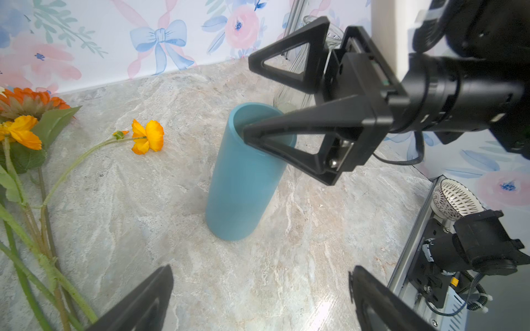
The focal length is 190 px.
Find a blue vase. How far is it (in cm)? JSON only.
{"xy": [247, 171], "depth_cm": 18.7}
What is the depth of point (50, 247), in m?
0.259
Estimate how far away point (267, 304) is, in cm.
29.3
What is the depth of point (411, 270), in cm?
37.9
